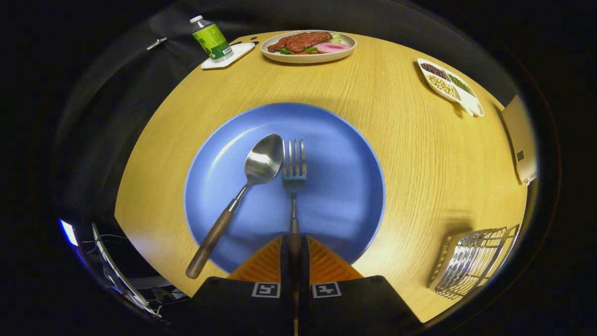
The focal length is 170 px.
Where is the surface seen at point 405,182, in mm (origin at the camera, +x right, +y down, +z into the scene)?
(110, 15, 147)

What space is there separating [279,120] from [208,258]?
0.185m

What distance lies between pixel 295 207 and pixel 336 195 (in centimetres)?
4.0

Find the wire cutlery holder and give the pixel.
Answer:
(473, 262)

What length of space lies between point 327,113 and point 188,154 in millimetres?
197

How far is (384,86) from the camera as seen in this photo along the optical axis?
0.205 meters

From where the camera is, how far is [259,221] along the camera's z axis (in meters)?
0.150

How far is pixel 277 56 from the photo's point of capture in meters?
0.229

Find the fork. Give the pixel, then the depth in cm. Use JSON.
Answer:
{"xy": [294, 170], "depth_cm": 15.9}

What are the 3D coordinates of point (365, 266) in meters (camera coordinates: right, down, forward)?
(0.065, 0.106, 0.123)

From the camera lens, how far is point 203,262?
0.114m

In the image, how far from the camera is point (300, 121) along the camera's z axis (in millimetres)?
178

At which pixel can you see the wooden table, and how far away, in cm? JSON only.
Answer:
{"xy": [425, 152], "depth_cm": 15.4}

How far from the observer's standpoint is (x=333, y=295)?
0.052 m

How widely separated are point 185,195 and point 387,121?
25.4 cm

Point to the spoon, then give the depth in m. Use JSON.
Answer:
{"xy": [252, 180], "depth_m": 0.162}

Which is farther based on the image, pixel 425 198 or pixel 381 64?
pixel 381 64

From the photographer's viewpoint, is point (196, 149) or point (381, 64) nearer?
point (196, 149)

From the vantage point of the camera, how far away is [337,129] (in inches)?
6.47

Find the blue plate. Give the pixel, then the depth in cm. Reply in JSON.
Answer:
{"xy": [344, 158], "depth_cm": 16.0}

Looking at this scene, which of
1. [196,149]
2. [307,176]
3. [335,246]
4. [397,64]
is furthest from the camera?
[397,64]

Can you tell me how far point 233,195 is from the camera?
16.3cm
